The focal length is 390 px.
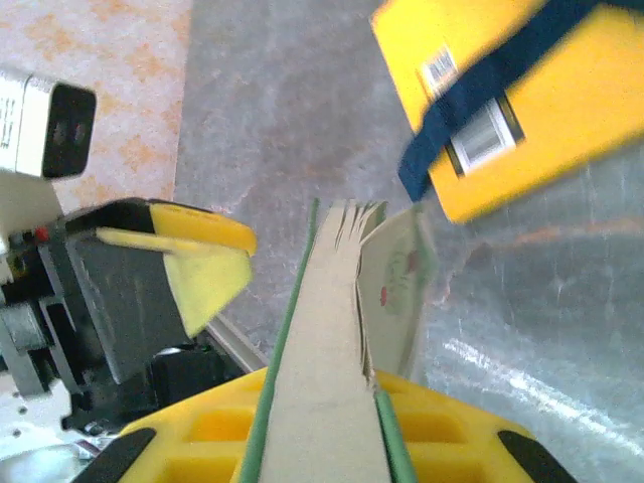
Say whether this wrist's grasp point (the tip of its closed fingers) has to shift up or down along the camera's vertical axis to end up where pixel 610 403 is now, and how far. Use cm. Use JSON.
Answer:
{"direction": "down", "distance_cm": 3.6}

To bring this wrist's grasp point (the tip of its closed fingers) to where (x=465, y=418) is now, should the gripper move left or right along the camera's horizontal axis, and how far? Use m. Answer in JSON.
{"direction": "right", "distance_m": 0.024}

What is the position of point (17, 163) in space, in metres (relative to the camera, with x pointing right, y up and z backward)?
(-0.128, 0.031, -0.162)

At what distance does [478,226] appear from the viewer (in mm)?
216

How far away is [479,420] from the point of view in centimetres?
6.7

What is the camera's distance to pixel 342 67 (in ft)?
0.995

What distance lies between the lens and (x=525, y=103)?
0.181 m

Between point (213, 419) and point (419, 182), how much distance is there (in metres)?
0.190

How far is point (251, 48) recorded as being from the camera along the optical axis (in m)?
0.417

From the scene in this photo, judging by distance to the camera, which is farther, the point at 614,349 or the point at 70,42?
the point at 70,42

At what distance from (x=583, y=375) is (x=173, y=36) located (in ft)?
2.296

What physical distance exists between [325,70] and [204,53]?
0.895 ft

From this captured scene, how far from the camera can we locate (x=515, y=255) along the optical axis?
0.200 meters

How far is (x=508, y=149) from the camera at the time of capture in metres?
0.188

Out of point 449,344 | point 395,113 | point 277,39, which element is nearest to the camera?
point 449,344

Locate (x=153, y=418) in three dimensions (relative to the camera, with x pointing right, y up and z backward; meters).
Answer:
(-0.030, -0.031, -0.067)

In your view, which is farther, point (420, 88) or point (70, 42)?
point (70, 42)

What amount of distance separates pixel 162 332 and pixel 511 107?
7.28 inches

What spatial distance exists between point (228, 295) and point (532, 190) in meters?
0.154

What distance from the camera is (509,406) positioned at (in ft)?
0.664

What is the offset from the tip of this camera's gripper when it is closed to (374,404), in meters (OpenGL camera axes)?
(0.008, 0.008, 0.029)

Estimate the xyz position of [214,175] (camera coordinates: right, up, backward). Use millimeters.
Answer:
(-137, 77, -485)

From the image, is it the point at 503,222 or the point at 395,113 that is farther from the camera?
the point at 395,113

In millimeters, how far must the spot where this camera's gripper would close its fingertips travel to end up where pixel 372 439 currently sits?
37

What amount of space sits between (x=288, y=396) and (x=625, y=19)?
0.616 feet

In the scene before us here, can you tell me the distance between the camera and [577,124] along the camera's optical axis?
0.547 ft

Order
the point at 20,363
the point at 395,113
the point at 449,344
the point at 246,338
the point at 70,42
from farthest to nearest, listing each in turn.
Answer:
the point at 70,42 → the point at 246,338 → the point at 395,113 → the point at 449,344 → the point at 20,363
